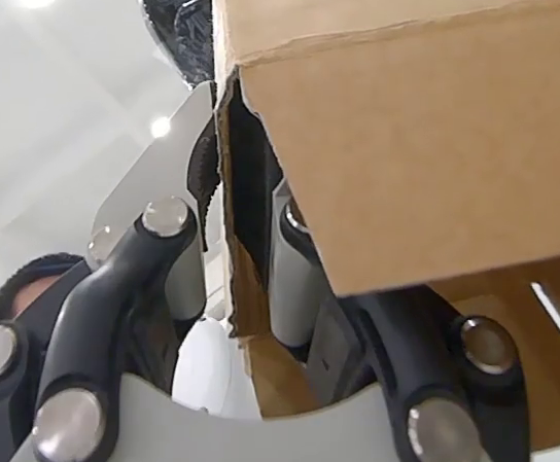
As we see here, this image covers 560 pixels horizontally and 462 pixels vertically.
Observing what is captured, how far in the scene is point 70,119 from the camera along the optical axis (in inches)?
182.48

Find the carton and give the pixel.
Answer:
(558, 143)

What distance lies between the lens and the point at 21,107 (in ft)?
14.121

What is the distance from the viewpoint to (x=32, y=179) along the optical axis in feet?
15.638

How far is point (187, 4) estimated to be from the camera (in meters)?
0.417

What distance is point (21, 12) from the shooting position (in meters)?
3.472

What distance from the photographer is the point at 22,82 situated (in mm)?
4111

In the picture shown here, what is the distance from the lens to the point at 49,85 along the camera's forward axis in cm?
424.4
